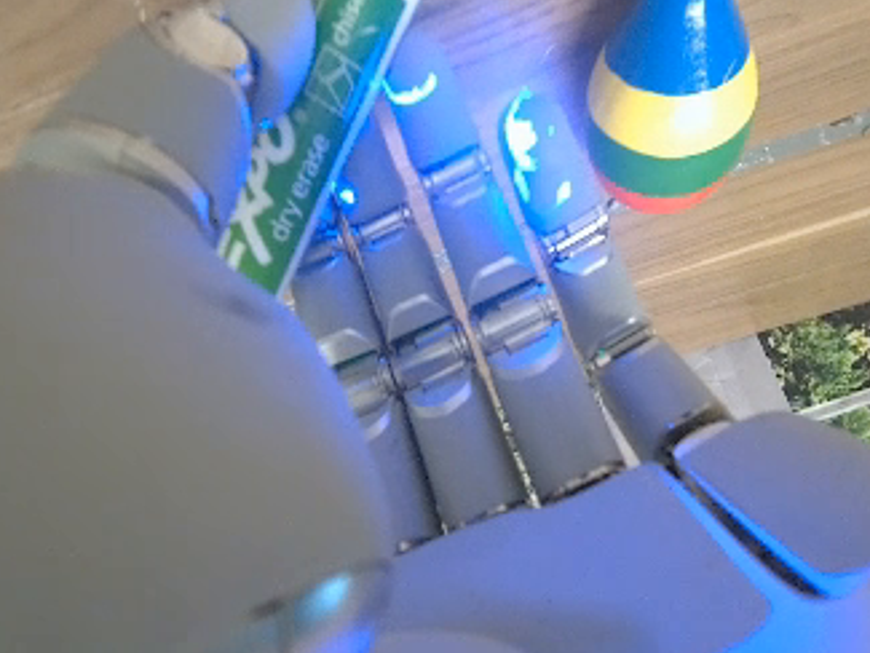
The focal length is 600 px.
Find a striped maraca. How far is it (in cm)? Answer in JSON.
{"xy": [673, 57], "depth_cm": 17.6}
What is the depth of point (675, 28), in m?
0.173
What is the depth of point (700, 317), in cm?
46.6
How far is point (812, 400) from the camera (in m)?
0.499
